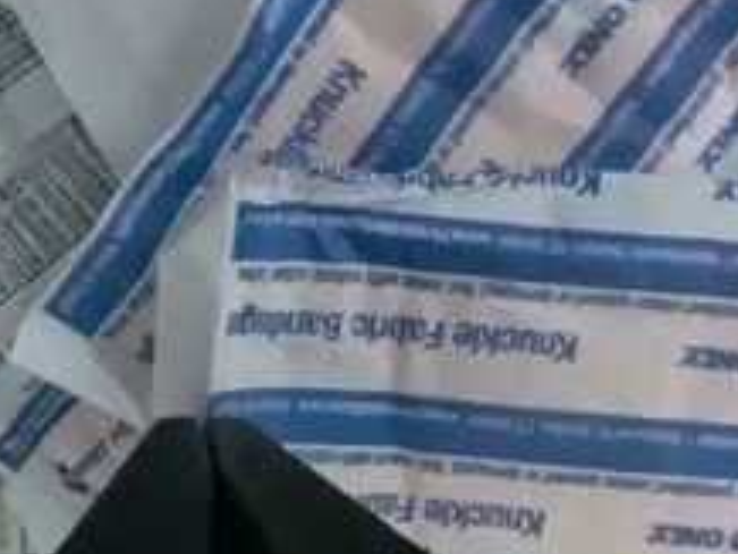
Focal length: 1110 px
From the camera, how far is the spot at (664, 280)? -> About 12.0 cm
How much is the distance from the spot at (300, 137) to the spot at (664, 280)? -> About 3.9 cm
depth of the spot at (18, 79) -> About 12.3 cm
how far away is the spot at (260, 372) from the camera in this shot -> About 11.5 cm
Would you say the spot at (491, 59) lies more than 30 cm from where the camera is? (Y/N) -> N
